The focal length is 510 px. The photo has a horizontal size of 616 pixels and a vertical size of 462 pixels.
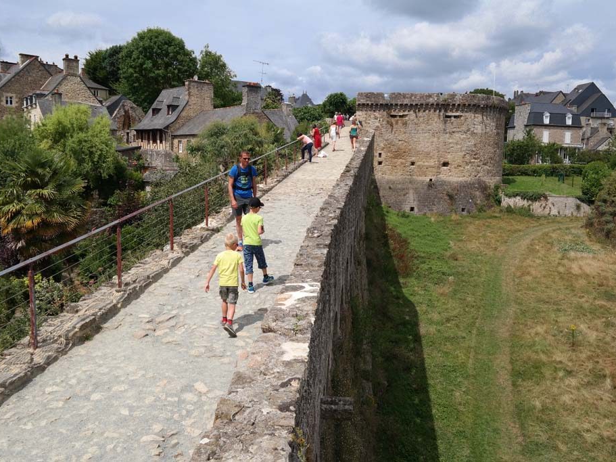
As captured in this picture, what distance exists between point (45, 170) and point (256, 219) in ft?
41.7

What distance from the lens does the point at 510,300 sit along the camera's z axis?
18968 millimetres

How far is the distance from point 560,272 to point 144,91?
47.1 m

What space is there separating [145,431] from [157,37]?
181ft

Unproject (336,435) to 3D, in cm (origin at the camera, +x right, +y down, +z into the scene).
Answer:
(35, 255, 632)

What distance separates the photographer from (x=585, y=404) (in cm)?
1273

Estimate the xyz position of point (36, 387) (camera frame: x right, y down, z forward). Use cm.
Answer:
(-263, 152, 493)

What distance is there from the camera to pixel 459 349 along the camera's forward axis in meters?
15.1

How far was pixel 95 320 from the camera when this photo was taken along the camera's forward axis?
6.10 m

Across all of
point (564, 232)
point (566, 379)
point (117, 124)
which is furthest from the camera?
point (117, 124)

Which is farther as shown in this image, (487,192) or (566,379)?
(487,192)

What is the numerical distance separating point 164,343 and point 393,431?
6818mm

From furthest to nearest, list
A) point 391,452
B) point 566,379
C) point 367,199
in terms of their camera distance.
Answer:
1. point 367,199
2. point 566,379
3. point 391,452

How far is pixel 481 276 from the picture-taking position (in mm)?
20889

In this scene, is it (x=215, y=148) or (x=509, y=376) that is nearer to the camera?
(x=509, y=376)

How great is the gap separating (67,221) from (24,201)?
1487 millimetres

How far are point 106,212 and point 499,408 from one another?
21.6 m

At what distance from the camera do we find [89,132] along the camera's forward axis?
31317 millimetres

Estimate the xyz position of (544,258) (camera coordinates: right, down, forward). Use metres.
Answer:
(10.69, 1.25, 23.01)

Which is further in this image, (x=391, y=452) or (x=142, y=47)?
(x=142, y=47)

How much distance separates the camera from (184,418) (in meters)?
4.45

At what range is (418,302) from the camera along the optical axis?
17742 millimetres

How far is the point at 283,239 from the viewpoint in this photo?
378 inches
